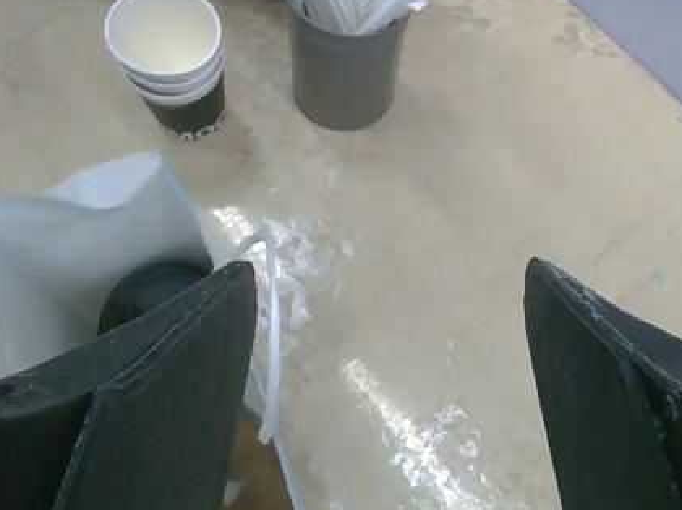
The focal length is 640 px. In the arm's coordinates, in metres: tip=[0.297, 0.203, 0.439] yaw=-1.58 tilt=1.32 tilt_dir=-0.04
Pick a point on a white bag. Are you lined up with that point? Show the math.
White bag: pixel (49, 253)
Spot straight below the gripper: (339, 435)
Error right in the picture ~ -0.173 m
Error up in the picture ~ 0.077 m
Picture right, in the arm's axes = (cos(yaw), sin(yaw)) = (cos(-1.58), sin(-1.58)) = (-0.009, -1.000)
Picture up, in the arm's axes = (-sin(yaw), cos(yaw)) = (1.000, -0.009)
Move = error right * picture right + error up * picture up = -0.173 * (-0.009, -1.000) + 0.077 * (1.000, -0.009) = (0.079, 0.172) m
Goal = tip + move = (0.297, 0.203) + (0.079, 0.172) = (0.376, 0.375) m
Length of the move = sqrt(0.079**2 + 0.172**2) = 0.189 m
Lined up (within 0.02 m)? 0.189 >= 0.02, so no
